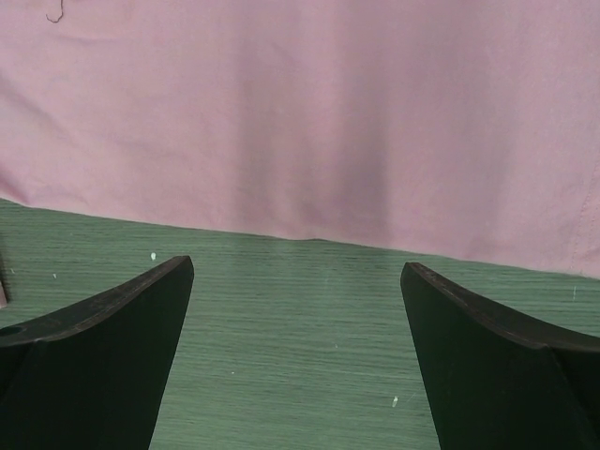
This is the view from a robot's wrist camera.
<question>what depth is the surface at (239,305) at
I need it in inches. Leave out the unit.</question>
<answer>9</answer>
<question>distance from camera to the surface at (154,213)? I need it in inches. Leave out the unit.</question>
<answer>9</answer>
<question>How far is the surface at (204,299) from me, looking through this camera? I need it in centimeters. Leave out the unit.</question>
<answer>24</answer>
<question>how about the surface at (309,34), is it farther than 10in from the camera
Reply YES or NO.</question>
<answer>NO.</answer>
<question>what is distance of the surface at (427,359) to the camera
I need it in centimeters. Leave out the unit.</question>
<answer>12</answer>
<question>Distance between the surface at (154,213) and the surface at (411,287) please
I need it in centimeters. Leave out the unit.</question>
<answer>17</answer>
